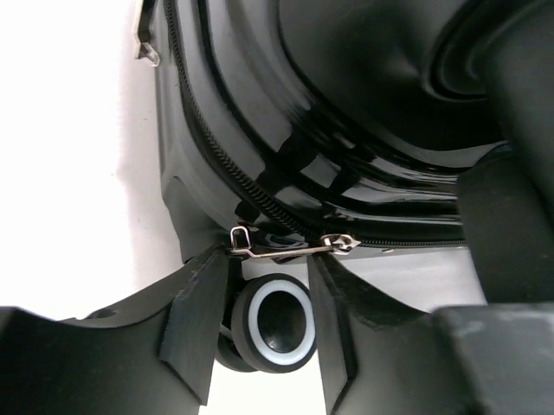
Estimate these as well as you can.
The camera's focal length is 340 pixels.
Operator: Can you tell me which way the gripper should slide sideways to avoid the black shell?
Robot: left
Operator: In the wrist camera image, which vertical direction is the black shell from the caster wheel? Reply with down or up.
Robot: up
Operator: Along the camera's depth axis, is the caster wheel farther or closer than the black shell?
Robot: farther
